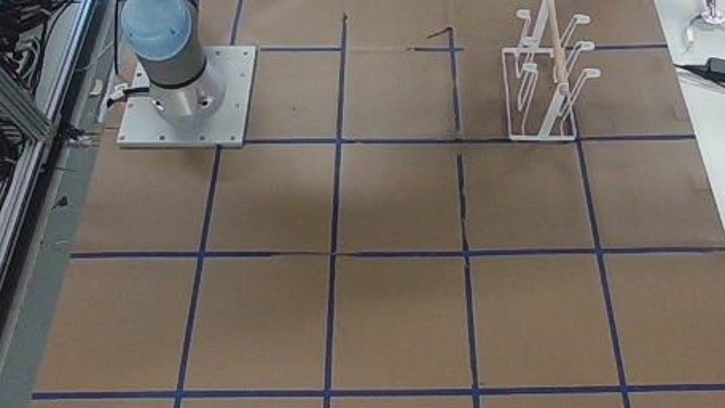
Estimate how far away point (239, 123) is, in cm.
118.8
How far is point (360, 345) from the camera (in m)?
0.98
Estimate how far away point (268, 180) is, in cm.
113.6
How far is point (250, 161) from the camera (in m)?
1.16
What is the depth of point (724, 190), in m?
1.21
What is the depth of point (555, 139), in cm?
117.7
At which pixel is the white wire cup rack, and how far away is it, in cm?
(540, 91), 122.5 cm
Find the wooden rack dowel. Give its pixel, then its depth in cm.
(563, 90), 102.9 cm
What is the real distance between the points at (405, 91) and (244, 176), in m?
0.37
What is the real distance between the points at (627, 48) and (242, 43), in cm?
84.6
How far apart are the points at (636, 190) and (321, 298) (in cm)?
62.3
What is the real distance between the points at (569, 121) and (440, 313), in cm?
47.6
